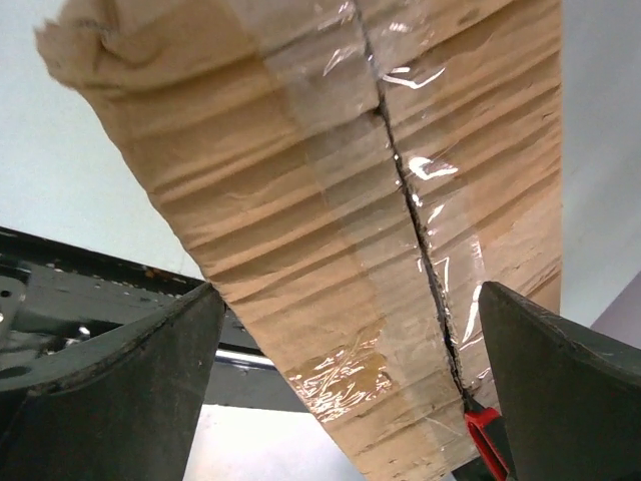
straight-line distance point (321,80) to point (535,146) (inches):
3.1
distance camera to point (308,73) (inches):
4.4
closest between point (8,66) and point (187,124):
point (187,124)
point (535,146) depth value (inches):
5.6
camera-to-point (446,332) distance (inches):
6.9
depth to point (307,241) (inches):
5.3
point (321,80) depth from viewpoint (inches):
4.4
